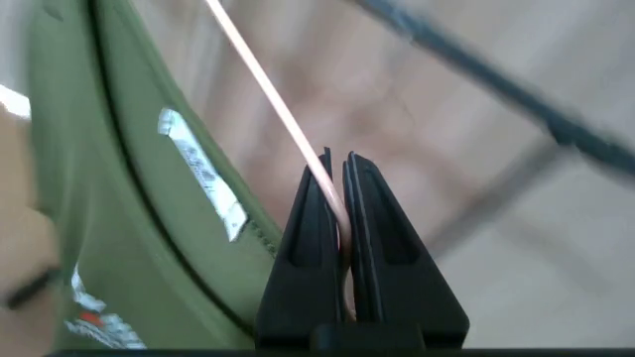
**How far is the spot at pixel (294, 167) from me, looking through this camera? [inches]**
30.9 inches

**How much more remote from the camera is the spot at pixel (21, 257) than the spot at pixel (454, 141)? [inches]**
12.0 inches

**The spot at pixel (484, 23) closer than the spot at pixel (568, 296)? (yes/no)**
yes

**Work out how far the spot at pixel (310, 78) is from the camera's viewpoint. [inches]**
25.2 inches

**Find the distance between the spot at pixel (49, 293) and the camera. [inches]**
35.1 inches

